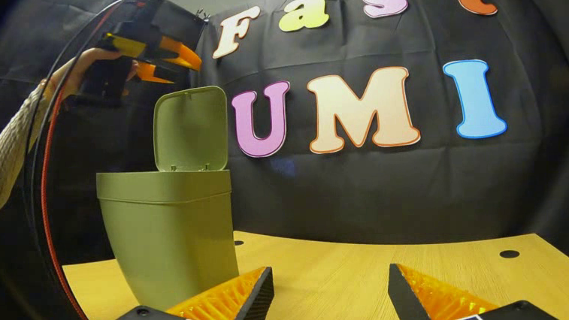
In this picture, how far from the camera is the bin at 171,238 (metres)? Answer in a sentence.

It's roughly 0.296 m from the lens.

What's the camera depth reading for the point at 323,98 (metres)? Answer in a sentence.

It's 0.839 m away.

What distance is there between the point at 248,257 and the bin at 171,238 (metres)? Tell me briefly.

Estimated: 0.435 m.

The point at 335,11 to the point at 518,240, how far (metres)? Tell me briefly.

Somewhere around 1.225 m.

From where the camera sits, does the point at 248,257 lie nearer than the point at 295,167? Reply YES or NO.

YES.

